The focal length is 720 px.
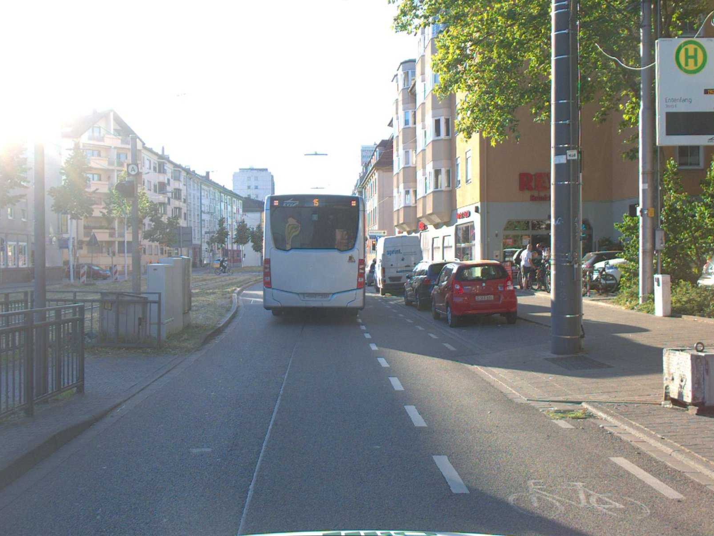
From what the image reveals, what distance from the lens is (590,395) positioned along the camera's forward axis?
323 inches

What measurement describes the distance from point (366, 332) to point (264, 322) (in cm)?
337

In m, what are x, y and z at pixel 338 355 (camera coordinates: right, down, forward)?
(-0.31, 1.38, 11.87)

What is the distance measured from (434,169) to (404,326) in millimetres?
25431

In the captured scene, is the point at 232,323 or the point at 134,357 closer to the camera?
the point at 134,357

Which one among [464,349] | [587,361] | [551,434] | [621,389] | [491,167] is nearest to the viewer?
[551,434]

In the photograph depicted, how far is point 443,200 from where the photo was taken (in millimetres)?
41170

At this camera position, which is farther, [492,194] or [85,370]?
[492,194]

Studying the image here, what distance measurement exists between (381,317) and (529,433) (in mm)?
13319

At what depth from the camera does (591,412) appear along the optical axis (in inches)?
300

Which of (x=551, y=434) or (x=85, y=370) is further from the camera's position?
(x=85, y=370)

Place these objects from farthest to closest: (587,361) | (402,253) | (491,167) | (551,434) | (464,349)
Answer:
(491,167), (402,253), (464,349), (587,361), (551,434)

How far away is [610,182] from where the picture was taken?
115ft

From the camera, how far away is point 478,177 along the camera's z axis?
3489 centimetres

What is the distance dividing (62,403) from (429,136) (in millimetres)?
37249

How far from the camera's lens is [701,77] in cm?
744

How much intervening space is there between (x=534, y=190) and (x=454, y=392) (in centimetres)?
2760

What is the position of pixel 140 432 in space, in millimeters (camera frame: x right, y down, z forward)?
(-1950, 1405, 6450)

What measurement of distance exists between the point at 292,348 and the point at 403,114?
43274 millimetres

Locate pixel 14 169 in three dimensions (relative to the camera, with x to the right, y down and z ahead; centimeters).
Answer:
(-1336, -365, 2781)

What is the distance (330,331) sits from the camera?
15.9 meters

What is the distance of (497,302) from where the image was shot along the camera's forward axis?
657 inches

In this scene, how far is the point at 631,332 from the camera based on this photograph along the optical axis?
13306 mm
